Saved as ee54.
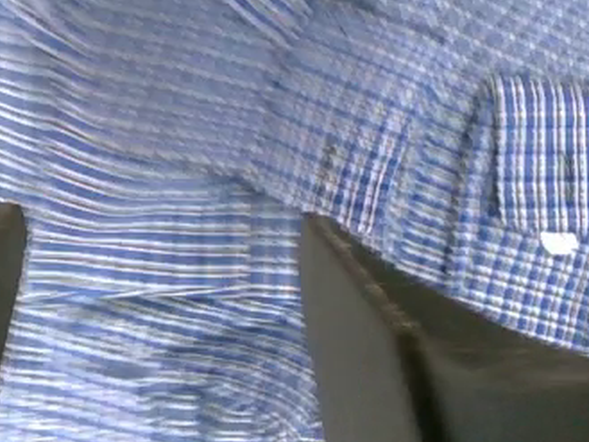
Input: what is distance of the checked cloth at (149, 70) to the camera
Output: Somewhere near 221 mm.
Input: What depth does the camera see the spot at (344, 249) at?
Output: Roughly 119 mm from the viewpoint.
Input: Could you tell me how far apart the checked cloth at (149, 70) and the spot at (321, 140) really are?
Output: About 65 mm, straight-line.
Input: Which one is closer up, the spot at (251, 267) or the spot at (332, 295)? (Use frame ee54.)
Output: Should be the spot at (332, 295).
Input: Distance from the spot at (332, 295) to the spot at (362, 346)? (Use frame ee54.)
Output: Just about 18 mm.
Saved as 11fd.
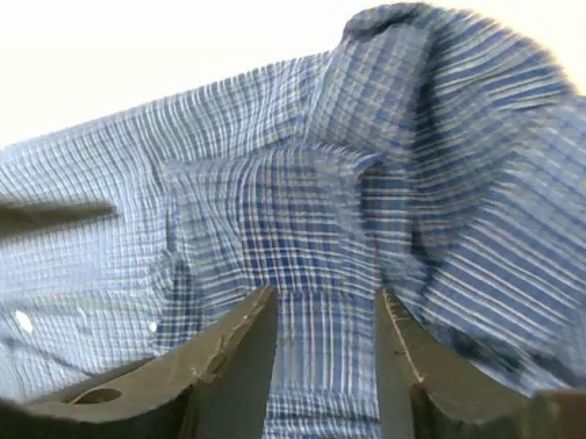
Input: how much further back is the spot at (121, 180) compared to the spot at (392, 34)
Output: The spot at (121, 180) sits 147 mm further back.
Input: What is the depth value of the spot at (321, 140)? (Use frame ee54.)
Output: 247 mm from the camera.
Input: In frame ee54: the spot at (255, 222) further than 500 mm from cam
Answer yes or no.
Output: No.
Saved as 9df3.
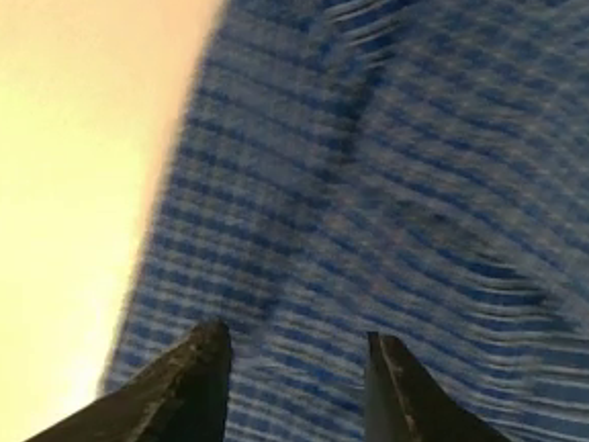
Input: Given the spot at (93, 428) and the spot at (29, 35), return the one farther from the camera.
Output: My answer is the spot at (29, 35).
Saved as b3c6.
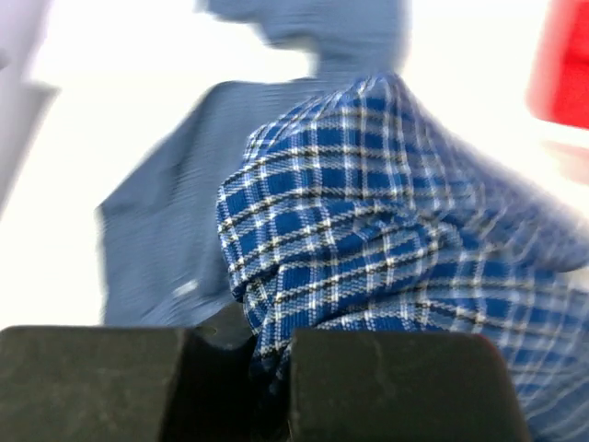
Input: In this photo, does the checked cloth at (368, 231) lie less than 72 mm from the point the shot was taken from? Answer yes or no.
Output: No.
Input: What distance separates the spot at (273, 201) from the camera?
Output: The spot at (273, 201) sits about 96 mm away.
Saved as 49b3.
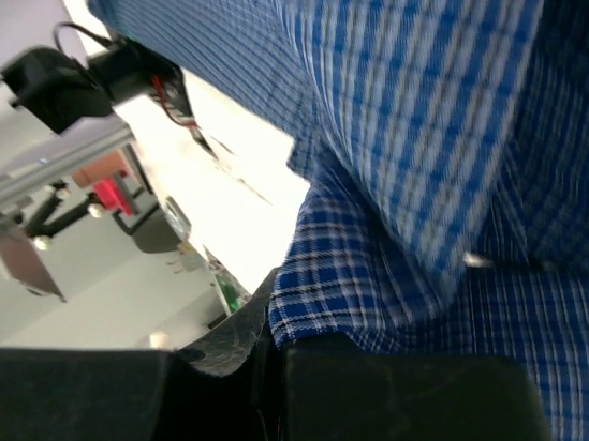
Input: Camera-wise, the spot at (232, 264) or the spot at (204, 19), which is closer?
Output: The spot at (204, 19), it seems.
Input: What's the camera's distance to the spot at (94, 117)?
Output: About 495 mm from the camera.
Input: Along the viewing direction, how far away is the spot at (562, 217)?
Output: 176 mm or so.
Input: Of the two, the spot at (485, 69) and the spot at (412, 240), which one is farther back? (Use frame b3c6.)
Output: The spot at (485, 69).
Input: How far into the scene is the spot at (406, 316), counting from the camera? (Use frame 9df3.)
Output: I'd say 233 mm.
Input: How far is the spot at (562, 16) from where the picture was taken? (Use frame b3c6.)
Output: Maybe 341 mm.
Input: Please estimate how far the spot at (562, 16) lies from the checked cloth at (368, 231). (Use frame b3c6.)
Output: Looks like 387 mm.
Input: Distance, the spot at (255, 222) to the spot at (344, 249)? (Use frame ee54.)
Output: 138 mm or so.
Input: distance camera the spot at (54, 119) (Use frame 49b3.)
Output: Maybe 469 mm.
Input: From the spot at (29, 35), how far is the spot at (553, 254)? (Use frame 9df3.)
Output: It comes to 167 mm.
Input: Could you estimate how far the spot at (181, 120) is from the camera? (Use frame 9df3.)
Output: 241 mm or so.
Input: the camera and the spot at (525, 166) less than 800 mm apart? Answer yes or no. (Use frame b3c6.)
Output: Yes.
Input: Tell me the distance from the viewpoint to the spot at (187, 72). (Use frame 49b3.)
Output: I'd estimate 451 mm.
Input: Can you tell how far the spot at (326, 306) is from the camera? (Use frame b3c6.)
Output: About 88 mm.
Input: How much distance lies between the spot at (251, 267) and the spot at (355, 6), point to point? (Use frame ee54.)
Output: ~99 mm
